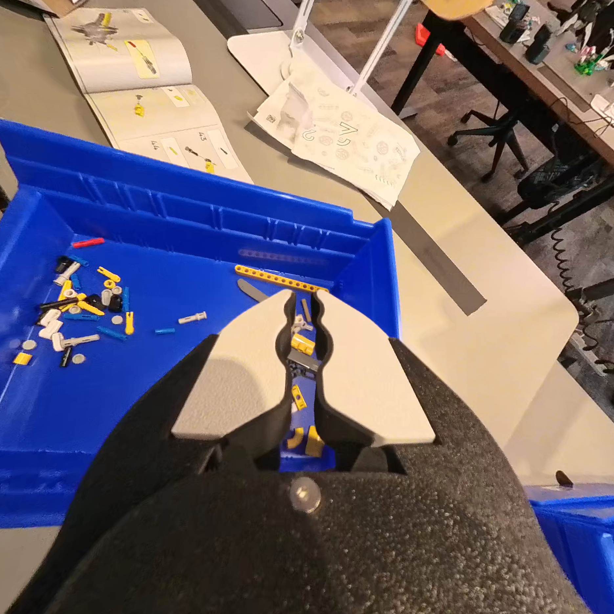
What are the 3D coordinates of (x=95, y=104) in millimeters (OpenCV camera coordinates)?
(-230, -219, 287)

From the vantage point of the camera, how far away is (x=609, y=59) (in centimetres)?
124.5

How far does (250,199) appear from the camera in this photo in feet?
0.681

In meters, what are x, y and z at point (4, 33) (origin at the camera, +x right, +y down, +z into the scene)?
(-0.353, -0.318, 0.308)

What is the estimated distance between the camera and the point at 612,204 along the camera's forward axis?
238.3 centimetres

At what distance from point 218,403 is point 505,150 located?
2.972 meters

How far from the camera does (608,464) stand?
430 mm

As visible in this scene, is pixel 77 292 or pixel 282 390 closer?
pixel 282 390

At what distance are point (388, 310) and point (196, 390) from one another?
0.531 ft

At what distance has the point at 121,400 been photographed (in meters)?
0.214

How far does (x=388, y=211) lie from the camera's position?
0.381 meters

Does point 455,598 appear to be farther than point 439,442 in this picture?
No

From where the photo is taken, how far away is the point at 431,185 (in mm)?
427

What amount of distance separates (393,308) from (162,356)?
20.1 cm

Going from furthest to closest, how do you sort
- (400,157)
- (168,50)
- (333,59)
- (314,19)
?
1. (314,19)
2. (333,59)
3. (400,157)
4. (168,50)

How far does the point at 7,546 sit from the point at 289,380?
25.2 centimetres

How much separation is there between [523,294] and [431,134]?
83.20 inches

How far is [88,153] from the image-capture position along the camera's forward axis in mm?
179

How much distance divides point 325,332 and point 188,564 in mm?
70

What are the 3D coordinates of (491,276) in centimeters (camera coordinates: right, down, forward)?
(27.0, -4.5, 39.2)

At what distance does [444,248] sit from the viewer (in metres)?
0.385

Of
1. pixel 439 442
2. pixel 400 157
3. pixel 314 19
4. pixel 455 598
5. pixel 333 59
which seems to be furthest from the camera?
pixel 314 19

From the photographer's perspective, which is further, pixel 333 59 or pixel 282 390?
pixel 333 59
